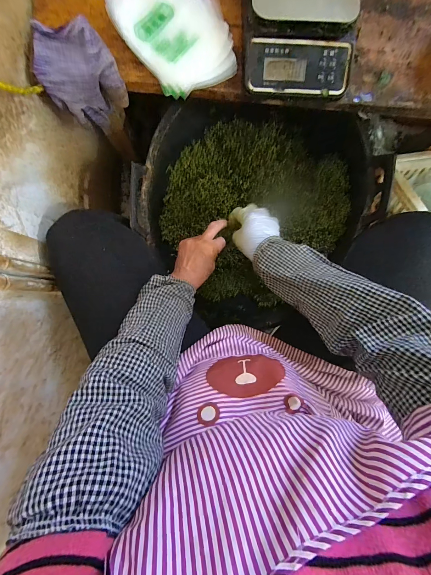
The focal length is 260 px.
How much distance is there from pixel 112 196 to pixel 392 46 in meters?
0.640

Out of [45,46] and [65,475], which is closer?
[65,475]

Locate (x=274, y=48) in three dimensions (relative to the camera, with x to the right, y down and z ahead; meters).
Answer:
(0.080, -0.327, 0.353)

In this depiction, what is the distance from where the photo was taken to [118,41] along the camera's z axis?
372 millimetres

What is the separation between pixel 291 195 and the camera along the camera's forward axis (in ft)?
1.865

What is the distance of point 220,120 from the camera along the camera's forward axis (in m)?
0.574

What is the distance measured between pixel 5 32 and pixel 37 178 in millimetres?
174

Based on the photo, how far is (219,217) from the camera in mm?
590

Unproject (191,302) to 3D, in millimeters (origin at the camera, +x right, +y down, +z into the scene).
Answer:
(-37, 24, 407)

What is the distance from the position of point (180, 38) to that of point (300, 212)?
0.359 m

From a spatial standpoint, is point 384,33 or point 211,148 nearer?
point 384,33

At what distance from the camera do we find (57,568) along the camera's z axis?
0.479 ft

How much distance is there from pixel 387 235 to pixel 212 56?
36.6 centimetres

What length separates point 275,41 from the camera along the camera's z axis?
0.350 m

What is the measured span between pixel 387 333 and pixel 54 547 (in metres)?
0.322

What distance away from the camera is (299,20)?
341 millimetres

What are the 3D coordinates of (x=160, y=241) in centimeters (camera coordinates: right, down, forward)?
(-12.1, -10.1, 57.2)

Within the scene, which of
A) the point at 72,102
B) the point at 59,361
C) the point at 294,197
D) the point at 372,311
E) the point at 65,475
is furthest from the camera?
the point at 294,197

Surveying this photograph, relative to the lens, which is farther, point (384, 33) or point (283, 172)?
point (283, 172)

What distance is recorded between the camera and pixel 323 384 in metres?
0.377

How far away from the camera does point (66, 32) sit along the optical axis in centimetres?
35.3

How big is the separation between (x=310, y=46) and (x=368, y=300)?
0.356 m

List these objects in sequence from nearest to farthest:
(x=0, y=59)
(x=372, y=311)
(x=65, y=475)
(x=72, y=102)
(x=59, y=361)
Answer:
1. (x=65, y=475)
2. (x=372, y=311)
3. (x=0, y=59)
4. (x=72, y=102)
5. (x=59, y=361)
